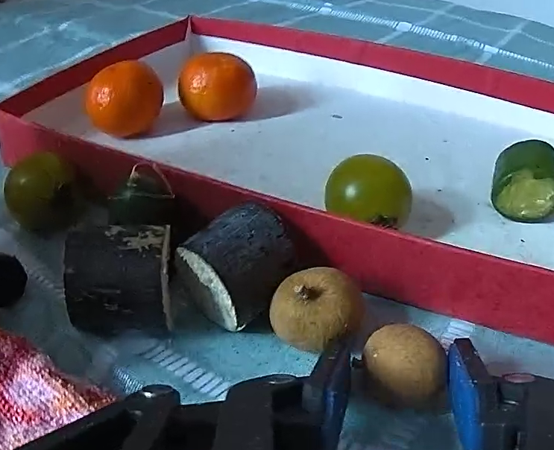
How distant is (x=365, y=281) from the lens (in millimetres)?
196

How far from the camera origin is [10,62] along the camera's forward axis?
41.9 centimetres

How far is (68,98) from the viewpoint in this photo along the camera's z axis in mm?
308

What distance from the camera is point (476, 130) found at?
1.025 feet

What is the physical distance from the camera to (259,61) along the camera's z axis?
379 mm

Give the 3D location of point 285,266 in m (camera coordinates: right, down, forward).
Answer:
(0.003, 0.013, 0.183)

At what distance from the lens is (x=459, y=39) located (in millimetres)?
478

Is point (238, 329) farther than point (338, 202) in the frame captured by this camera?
No

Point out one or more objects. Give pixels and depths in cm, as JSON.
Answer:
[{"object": "small tan longan", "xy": [406, 366], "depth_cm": 13.2}, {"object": "red tray", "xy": [478, 294], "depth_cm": 17.5}]

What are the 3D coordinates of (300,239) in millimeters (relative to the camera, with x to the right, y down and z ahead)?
(8, 5, 196)

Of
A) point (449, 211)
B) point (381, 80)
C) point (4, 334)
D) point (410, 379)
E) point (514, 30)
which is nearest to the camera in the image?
point (410, 379)

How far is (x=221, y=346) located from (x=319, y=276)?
0.041 meters

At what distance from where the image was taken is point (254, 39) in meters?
0.377

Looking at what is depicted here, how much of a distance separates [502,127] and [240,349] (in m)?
0.224

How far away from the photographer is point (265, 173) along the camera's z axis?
0.885ft

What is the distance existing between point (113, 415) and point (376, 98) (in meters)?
0.296

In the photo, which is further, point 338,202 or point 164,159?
point 164,159

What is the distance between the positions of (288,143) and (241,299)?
0.463ft
